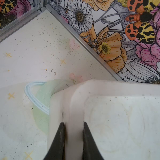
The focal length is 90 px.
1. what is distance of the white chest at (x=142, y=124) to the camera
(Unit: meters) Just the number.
0.143
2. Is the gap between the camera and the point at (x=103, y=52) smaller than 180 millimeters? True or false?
False.
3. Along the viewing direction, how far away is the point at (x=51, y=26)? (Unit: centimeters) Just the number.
38.1
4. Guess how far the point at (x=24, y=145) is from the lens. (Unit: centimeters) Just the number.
27.6
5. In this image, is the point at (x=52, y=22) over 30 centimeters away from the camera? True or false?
True.
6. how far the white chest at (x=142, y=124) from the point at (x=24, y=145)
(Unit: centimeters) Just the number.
32.8
